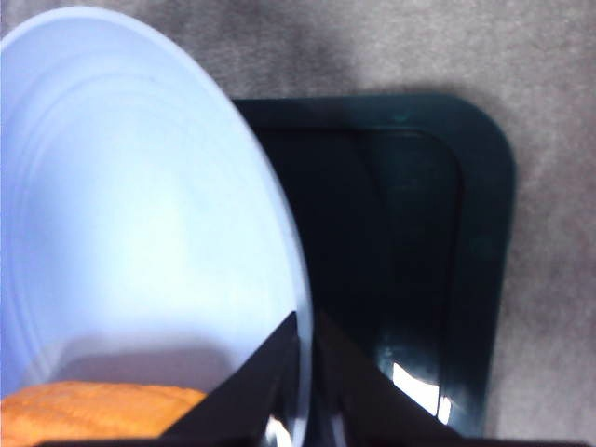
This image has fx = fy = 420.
### please estimate depth for the point at (583, 317)
1: 5.1 cm
2: 10.9 cm
2

### Please tell me the depth of the point at (251, 189) as seen from the camera.
1: 13.6 cm
2: 45.8 cm
3: 25.0 cm
4: 84.0 cm
1

### Quick one: depth of the point at (349, 112)?
1: 4.4 cm
2: 13.1 cm
3: 7.6 cm
4: 2.6 cm
2

### What distance is the point at (77, 96) from the camera at?
1: 29.1 cm
2: 16.5 cm
2

### When you look at this picture and think about how far things are from the camera, which would you say is nearer, the point at (186, 250) or the point at (44, 267)?
1: the point at (186, 250)
2: the point at (44, 267)
1

### I want to know how far the point at (360, 58) is from the camera.
1: 13.5 cm
2: 19.7 cm
1

